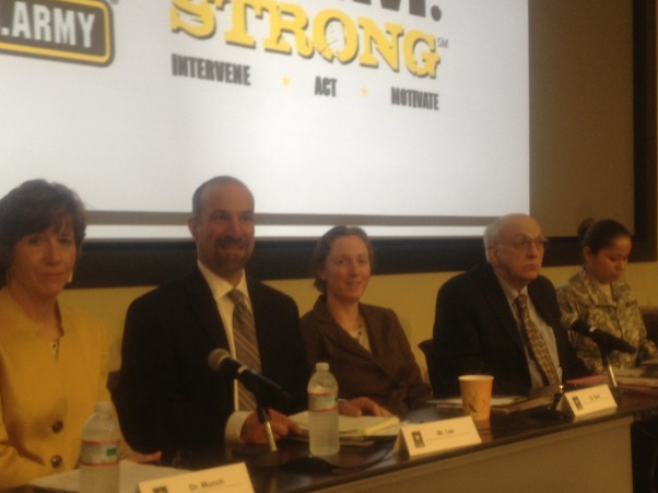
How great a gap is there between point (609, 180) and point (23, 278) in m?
4.03

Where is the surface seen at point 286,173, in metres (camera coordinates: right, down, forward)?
(-0.16, -0.28, 3.72)

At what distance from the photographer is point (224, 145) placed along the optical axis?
138 inches

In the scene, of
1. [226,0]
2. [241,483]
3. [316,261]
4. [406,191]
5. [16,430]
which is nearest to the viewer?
[241,483]

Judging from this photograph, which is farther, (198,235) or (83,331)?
(198,235)

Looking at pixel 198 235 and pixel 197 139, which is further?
pixel 197 139

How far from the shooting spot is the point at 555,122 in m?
5.02

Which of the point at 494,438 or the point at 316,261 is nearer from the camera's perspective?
the point at 494,438

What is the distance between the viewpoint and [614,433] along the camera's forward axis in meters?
2.46

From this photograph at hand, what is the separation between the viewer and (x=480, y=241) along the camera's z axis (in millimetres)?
4533

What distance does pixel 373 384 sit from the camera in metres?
2.82

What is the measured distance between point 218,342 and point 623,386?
1.15 metres

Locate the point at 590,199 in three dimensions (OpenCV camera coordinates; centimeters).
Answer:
(140, -25, 522)

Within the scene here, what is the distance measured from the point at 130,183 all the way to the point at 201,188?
72 cm

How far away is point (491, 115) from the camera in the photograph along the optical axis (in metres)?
4.55

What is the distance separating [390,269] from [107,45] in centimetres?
155

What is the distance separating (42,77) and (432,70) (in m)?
1.83

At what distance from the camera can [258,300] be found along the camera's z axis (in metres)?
2.62

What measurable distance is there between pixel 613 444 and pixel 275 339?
36.2 inches

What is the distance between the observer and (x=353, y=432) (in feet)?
6.71

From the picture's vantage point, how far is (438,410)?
2413mm

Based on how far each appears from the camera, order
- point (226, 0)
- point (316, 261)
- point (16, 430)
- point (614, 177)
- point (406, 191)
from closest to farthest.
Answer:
point (16, 430) → point (316, 261) → point (226, 0) → point (406, 191) → point (614, 177)

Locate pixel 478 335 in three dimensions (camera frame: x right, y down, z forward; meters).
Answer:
(0.47, 0.28, 3.07)
